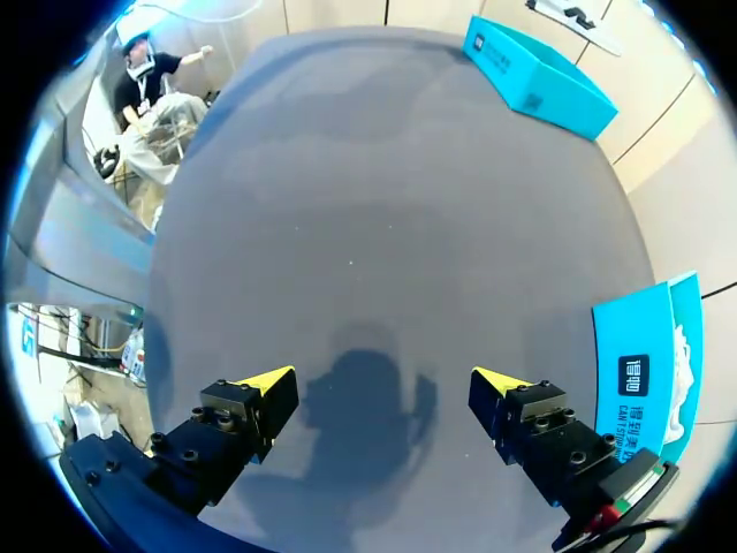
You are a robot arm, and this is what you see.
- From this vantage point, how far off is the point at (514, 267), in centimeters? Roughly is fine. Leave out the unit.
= 26
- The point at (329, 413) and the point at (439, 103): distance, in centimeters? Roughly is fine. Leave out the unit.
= 49
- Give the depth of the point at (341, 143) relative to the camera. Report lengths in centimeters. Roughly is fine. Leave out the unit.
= 29
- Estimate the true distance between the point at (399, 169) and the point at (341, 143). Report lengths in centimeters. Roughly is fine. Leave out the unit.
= 9
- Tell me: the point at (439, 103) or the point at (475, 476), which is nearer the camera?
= point at (475, 476)
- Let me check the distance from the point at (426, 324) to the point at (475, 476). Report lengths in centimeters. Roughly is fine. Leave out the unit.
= 19
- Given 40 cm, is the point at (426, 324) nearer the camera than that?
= Yes
